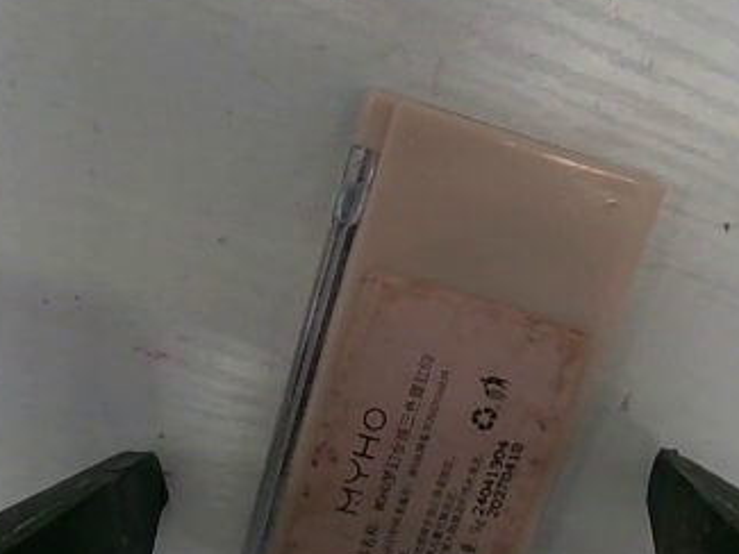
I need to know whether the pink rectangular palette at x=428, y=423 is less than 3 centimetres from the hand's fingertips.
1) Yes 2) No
1)
